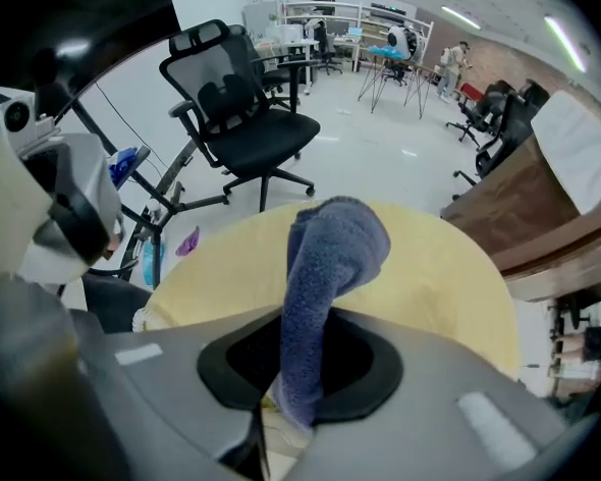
The distance from the camera to the blue-grey terry cloth at (329, 256) is 80 millimetres.
The distance between the lens and the spot at pixel (413, 220) is 164 millimetres.
The spot at pixel (401, 252) sits 152 millimetres from the camera.
From the lens, the spot at pixel (277, 178) is about 1098 millimetres away.
Seen from the camera, the spot at pixel (209, 304) lies at a depth of 147 millimetres.
